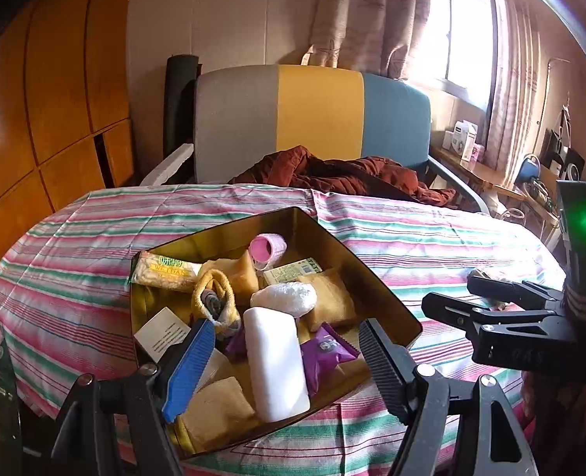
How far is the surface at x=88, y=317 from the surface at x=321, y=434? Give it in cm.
Roughly 34.8 centimetres.
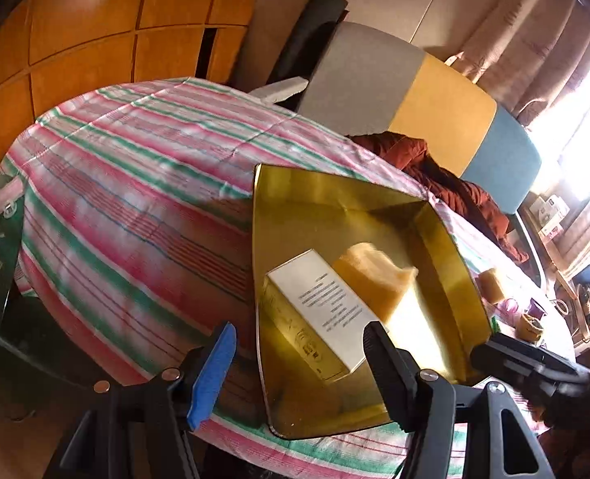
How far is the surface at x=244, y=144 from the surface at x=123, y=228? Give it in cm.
Roughly 24.4 centimetres.
